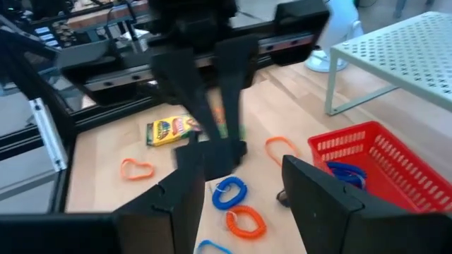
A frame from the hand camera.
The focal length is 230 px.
### Is the red basket seen at 402,180 positioned to the left or right of the gripper in this frame?
Right.

### Vertical offset of the red basket seen at 402,180 w.r.t. gripper axis, gripper frame. Report lengths in inches. No need to be exact. Write numbers in words.
Down by five inches.

